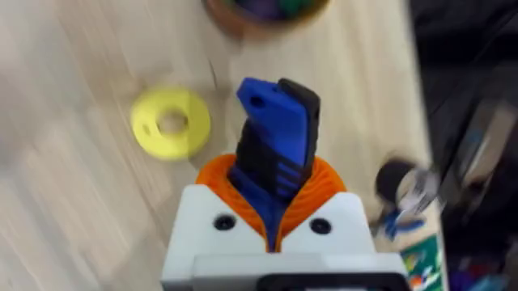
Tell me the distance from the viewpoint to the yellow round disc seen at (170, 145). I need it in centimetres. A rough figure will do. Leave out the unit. 36
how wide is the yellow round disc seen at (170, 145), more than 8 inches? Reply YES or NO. NO
